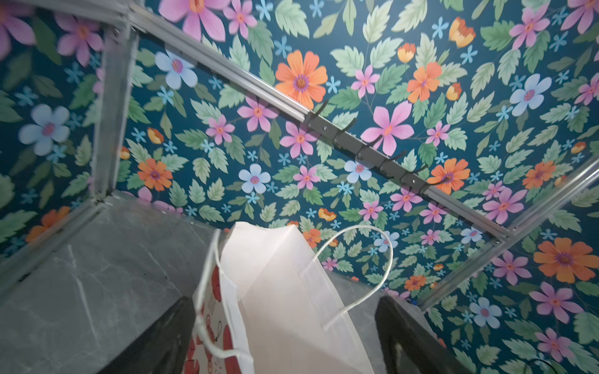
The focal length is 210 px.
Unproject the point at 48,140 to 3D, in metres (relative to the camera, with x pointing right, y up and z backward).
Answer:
(-0.425, 0.083, -0.372)

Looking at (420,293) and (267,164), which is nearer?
(267,164)

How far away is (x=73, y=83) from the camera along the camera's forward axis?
0.37 m

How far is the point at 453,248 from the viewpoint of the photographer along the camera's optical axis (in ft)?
2.49

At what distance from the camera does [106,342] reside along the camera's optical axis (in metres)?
0.33

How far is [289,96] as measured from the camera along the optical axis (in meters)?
0.49

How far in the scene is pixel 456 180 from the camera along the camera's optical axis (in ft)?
2.03

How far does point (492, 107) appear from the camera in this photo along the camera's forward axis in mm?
525

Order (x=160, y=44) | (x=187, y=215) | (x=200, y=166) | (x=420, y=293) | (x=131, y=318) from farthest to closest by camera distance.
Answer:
(x=420, y=293), (x=187, y=215), (x=200, y=166), (x=160, y=44), (x=131, y=318)

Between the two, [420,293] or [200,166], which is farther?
[420,293]

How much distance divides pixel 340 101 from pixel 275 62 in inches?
6.76

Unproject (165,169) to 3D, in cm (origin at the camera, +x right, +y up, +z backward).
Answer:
(-32.5, 5.2, -55.7)

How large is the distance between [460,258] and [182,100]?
3.393ft

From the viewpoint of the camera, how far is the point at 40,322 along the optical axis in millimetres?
309

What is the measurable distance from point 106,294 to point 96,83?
38.4cm

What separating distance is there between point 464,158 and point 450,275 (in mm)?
480

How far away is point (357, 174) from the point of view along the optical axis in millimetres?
606
